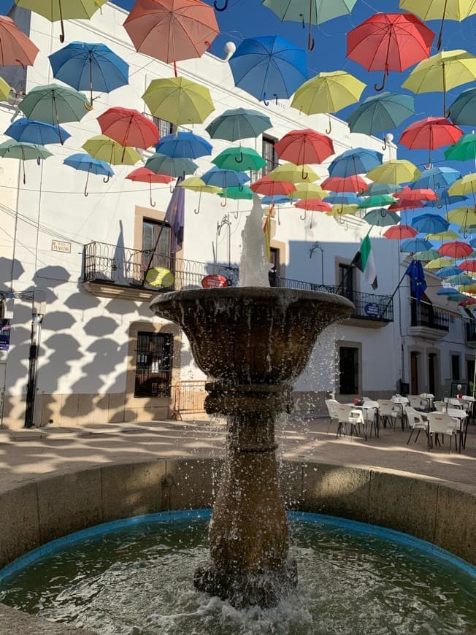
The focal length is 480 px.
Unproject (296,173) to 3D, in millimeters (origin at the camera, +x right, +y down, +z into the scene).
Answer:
(1268, -3150, 10414)

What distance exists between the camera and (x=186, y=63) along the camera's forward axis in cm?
1451

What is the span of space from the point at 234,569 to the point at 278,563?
287 mm

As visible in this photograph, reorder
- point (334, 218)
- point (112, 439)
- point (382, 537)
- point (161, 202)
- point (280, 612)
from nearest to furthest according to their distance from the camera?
1. point (280, 612)
2. point (382, 537)
3. point (112, 439)
4. point (161, 202)
5. point (334, 218)

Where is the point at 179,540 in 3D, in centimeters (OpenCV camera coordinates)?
(-51, 193, 412)

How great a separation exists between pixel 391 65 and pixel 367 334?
13498mm

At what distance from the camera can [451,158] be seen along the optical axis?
8.95 meters

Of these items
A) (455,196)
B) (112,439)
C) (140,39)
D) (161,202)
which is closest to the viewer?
(140,39)

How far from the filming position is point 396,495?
421 centimetres

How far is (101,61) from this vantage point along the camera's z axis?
24.5 ft

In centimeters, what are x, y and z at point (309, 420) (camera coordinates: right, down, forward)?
(219, 315, 1452)

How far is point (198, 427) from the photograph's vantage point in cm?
1170

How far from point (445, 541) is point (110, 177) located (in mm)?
11504

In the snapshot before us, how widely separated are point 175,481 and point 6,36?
234 inches

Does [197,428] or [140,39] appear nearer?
[140,39]

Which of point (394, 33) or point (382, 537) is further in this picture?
point (394, 33)

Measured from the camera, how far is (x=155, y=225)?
543 inches

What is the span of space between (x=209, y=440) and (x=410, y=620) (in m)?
6.50

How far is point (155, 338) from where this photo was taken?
13.3 m

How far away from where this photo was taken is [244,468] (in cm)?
319

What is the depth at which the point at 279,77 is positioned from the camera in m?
7.60

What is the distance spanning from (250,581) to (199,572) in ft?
1.24
